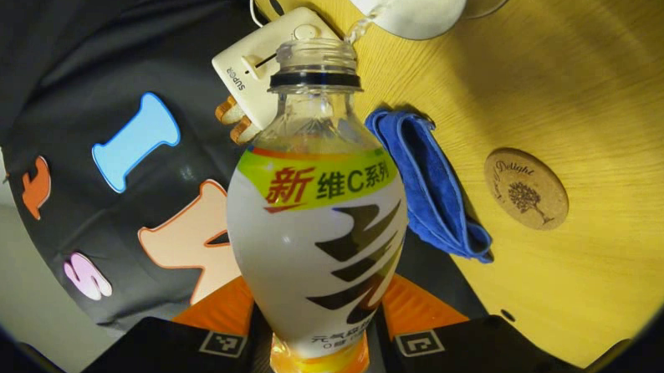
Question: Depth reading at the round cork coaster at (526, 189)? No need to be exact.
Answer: Close to 9in.

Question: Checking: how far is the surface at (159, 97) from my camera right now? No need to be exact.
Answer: Estimated at 23in.

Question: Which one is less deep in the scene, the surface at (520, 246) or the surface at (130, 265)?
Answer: I'd say the surface at (520, 246).

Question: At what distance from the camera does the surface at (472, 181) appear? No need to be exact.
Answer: 13in from the camera.

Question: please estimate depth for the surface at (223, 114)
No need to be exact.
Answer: About 16in from the camera.

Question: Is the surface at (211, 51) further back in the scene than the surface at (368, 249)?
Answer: yes

